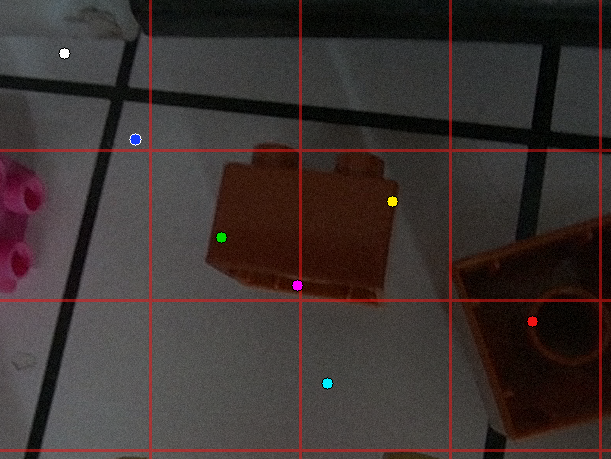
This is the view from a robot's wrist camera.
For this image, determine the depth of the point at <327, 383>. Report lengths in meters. 0.131 meters
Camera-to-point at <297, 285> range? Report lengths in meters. 0.133 meters
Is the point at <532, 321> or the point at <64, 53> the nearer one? the point at <532, 321>
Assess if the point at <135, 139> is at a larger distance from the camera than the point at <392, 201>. yes
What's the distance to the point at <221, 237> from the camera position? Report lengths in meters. 0.109 meters
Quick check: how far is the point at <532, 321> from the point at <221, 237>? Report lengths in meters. 0.055 meters
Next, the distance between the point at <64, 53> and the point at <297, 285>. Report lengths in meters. 0.089 meters
